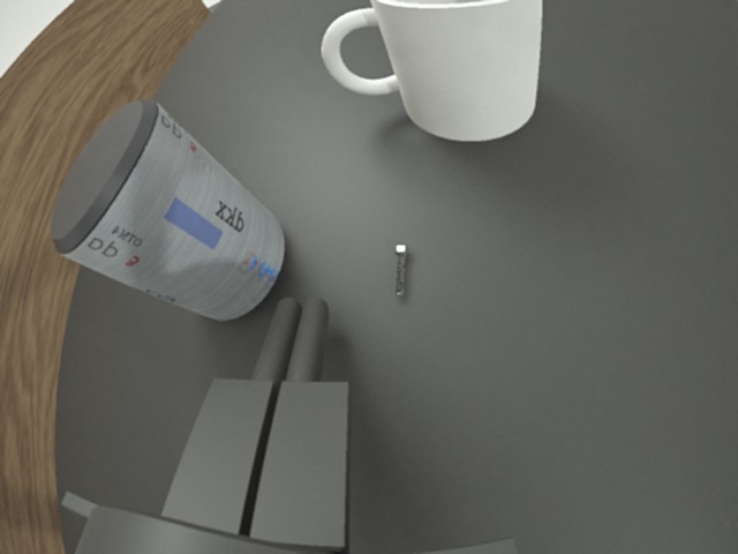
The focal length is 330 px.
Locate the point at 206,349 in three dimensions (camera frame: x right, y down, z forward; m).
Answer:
(-0.097, 0.043, 0.181)

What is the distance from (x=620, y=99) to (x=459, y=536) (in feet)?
0.888

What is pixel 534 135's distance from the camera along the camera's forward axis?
16.6 centimetres

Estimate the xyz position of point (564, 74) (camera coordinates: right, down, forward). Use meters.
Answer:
(0.137, -0.142, 0.176)

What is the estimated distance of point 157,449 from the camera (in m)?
0.168

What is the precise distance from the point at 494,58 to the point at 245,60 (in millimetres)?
298

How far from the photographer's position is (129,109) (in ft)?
0.331

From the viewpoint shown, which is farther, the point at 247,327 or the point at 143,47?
the point at 143,47

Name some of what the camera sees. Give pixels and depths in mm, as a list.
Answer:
- bolt (400,268): 158 mm
- can (166,217): 105 mm
- mug (451,61): 128 mm

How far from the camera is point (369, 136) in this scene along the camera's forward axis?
19.9 centimetres

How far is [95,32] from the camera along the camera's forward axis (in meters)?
0.336

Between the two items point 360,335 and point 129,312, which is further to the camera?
point 129,312

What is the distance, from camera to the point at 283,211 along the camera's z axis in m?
0.198

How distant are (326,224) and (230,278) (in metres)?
0.064

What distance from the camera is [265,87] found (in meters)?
0.260

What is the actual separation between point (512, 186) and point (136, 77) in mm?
697

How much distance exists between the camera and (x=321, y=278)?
0.571 feet
